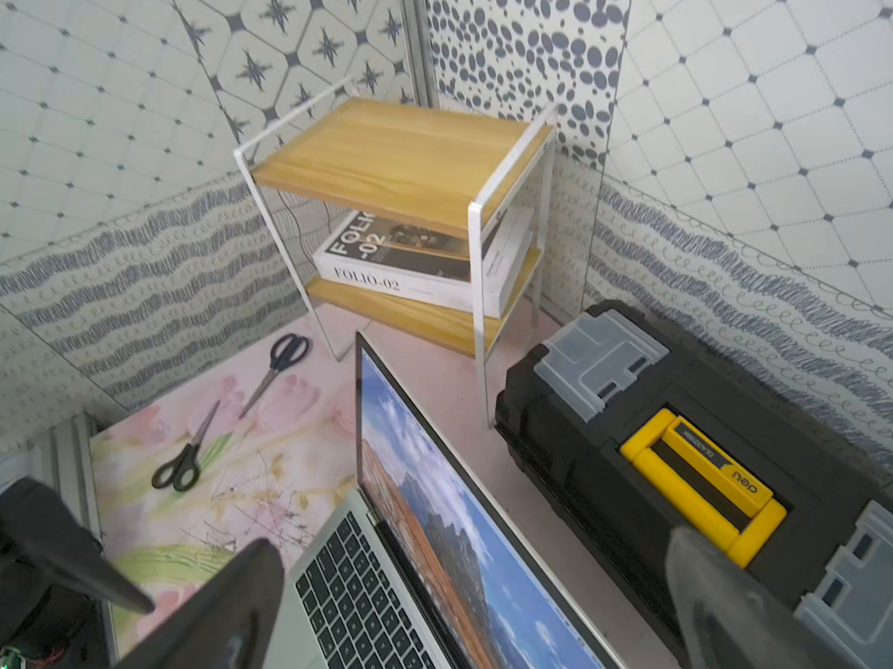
The remaining forward travel before the fingers are even with the laptop lid located at (x=532, y=654) is 3.0 inches.
Aiming the tool tip at the laptop lid located at (x=532, y=654) without moving forward requires 1.4 inches to the right and 7.3 inches down.
